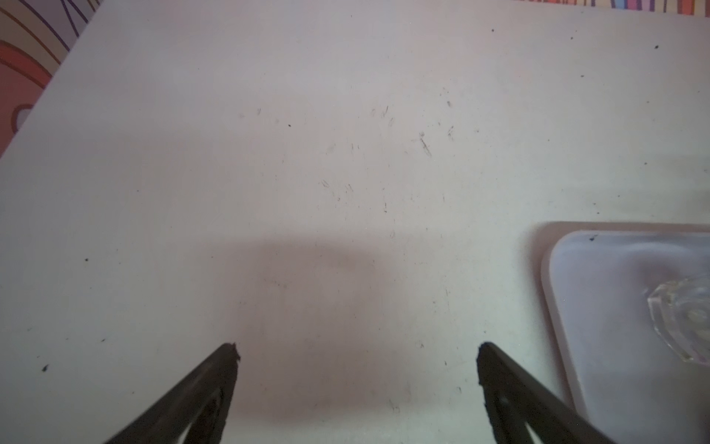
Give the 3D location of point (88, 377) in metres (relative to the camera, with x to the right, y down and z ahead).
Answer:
(-0.142, 0.078, 0.131)

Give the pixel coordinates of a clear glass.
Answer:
[679,323]

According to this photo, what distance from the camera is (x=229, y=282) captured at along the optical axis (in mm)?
154

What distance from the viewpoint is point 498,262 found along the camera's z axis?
167 millimetres

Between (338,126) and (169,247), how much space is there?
146 mm

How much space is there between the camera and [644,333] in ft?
0.502

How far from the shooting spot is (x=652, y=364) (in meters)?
0.147

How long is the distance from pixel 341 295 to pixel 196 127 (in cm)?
16.9

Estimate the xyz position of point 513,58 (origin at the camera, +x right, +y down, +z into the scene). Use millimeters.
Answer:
(160, -153, 254)

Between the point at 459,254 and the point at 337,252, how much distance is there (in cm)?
8.3

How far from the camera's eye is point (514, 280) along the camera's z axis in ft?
0.536

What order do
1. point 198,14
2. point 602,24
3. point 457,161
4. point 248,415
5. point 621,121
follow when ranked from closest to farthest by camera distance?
point 248,415 → point 457,161 → point 621,121 → point 198,14 → point 602,24

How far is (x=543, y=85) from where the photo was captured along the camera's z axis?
24.0 centimetres

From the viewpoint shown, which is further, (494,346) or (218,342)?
(218,342)

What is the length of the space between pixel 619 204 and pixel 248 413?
0.287 meters

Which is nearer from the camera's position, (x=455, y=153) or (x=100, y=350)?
(x=100, y=350)

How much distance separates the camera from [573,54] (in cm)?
26.2

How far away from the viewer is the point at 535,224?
18.0cm
